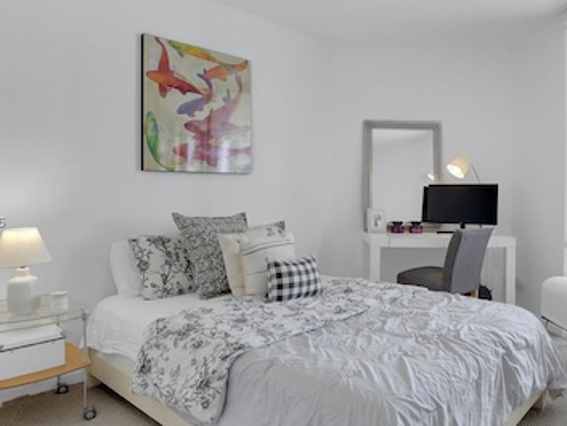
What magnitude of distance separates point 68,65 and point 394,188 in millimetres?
3023

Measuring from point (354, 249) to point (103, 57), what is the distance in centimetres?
280

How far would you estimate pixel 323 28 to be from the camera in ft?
13.8

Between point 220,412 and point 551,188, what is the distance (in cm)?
352

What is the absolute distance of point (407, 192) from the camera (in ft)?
15.1

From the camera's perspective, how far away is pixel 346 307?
2.37 m

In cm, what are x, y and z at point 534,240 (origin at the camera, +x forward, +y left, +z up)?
(417, -236, -26)

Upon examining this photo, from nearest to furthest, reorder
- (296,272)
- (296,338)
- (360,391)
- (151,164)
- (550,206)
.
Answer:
(360,391) < (296,338) < (296,272) < (151,164) < (550,206)

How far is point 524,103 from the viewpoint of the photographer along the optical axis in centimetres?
433

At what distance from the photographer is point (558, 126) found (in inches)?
151

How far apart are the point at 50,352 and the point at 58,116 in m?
1.41

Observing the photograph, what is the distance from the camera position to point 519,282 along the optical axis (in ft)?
14.4

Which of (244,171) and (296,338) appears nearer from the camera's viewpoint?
(296,338)

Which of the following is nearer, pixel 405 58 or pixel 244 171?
pixel 244 171

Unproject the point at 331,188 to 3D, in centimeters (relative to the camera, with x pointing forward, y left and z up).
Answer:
(461, -50, 24)

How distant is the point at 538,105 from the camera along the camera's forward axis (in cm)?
410

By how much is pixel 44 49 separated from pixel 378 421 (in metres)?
2.78

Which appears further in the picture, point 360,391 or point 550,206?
point 550,206

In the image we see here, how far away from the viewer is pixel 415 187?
4591 millimetres

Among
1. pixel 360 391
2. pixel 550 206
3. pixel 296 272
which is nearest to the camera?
pixel 360 391

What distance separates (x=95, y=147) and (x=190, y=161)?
68cm

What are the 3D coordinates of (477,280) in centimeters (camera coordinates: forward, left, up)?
(363, -159, -55)

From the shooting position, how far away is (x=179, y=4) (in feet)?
11.4
